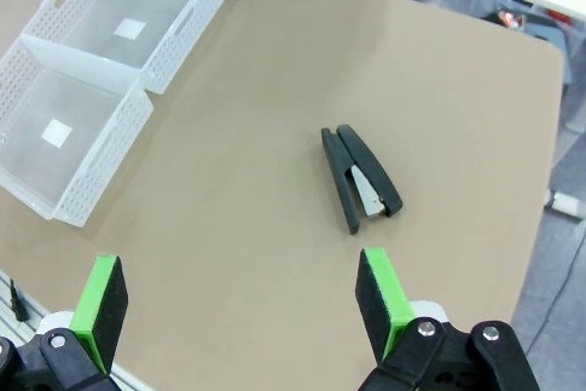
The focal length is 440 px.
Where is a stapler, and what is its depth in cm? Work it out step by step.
Position in the image: (350, 160)
Edges: (334, 182), (382, 167)
Size in the image = sqrt((382 - 334)^2 + (182 - 167)^2) = 50 px
Real size: about 5.4 cm
Distance from the camera = focal length * real size / size in the image = 440 * 5.4 / 50 = 47.5 cm
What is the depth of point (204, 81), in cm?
60.4
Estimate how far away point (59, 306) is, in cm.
50.5
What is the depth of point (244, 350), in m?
0.428
